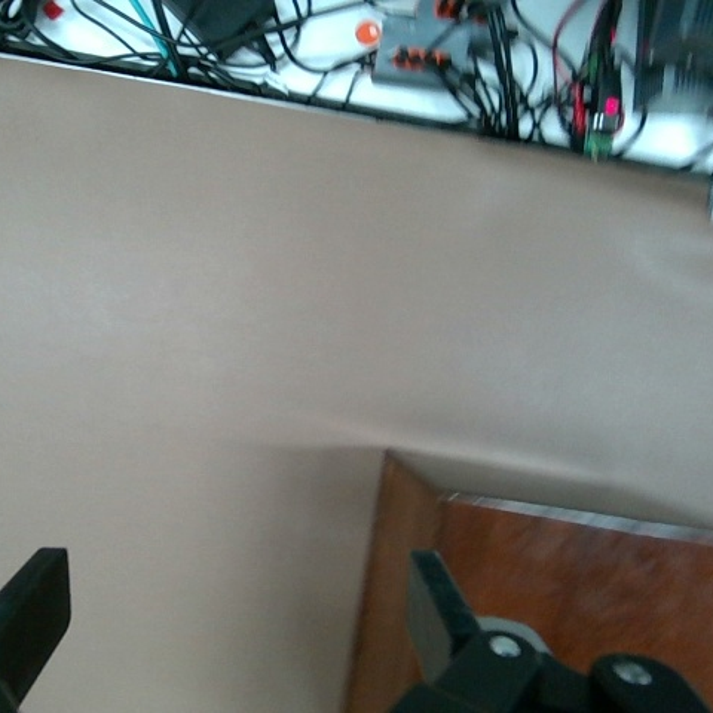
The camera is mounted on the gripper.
In the eye-in-hand camera, the up/down gap between the gripper's aim and the box at x=566, y=611 is 6 in down.
I need to move sideways to line up with the box at x=566, y=611, and the move is 9 in right.
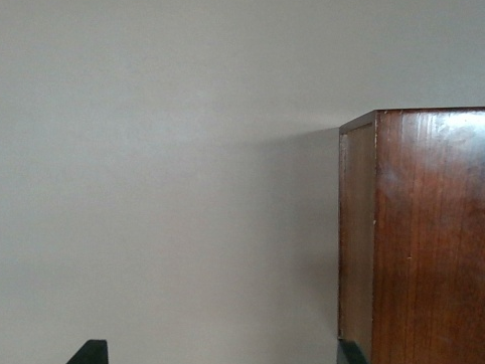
I need to move sideways to line up with the box at x=466, y=259, and the move is 9 in right.
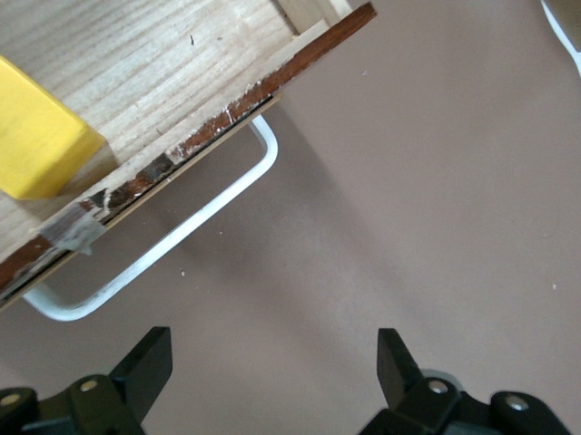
I need to move sideways to line up with the handle at x=154, y=249, and the move is 3 in left.
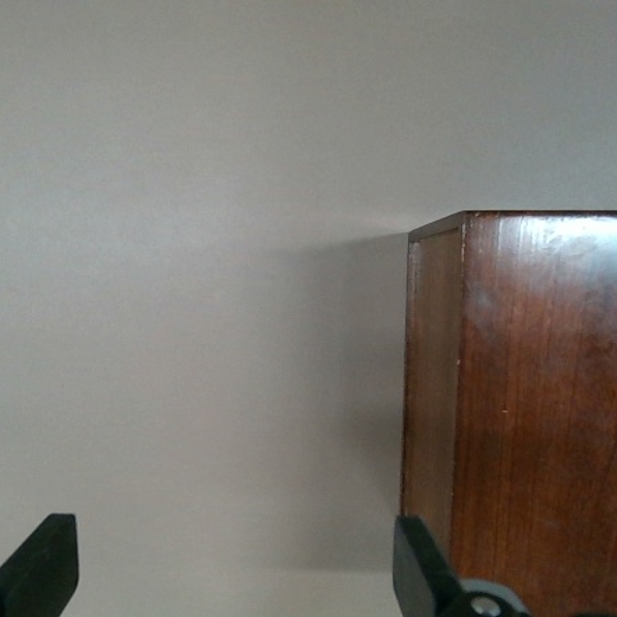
I need to move sideways to line up with the box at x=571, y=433, and the move is 10 in right.
